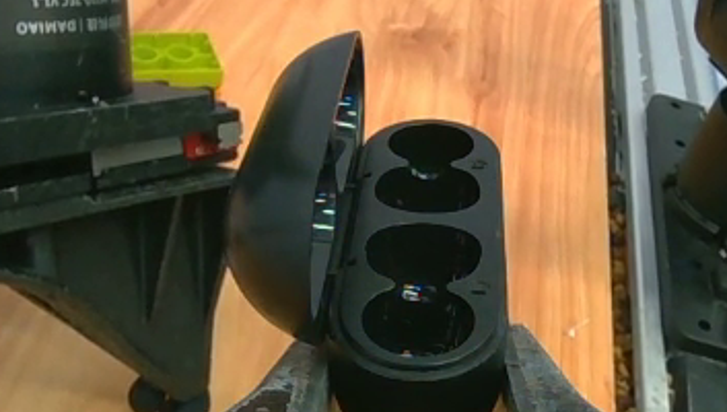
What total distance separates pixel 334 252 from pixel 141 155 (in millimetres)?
130

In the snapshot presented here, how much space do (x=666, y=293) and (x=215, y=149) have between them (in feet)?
0.772

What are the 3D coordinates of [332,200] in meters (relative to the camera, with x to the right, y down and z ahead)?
(-0.004, -0.001, 0.121)

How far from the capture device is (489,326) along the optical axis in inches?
4.50

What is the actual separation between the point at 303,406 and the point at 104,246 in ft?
0.509

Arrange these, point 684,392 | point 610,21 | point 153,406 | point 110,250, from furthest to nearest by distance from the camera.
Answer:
point 610,21, point 684,392, point 153,406, point 110,250

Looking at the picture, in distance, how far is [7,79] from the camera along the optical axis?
0.705ft

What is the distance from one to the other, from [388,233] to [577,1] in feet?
1.727

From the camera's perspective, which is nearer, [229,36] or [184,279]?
[184,279]

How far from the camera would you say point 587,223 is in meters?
0.430

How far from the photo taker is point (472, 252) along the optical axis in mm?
127

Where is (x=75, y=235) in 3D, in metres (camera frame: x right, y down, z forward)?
(-0.074, 0.008, 0.235)

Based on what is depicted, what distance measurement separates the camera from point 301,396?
10.5cm

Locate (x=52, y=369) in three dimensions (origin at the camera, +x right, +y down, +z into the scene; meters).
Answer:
(-0.105, 0.056, 0.310)

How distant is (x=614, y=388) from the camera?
362mm

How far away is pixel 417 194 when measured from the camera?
0.461ft

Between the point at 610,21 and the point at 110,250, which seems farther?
the point at 610,21

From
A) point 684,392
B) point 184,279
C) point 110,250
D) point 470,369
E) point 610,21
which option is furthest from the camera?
point 610,21

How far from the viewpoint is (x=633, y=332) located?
0.387 m

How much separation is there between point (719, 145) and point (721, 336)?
9.3 cm

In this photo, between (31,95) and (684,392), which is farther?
(684,392)

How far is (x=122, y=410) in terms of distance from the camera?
30.3 centimetres

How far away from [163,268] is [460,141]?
0.458ft
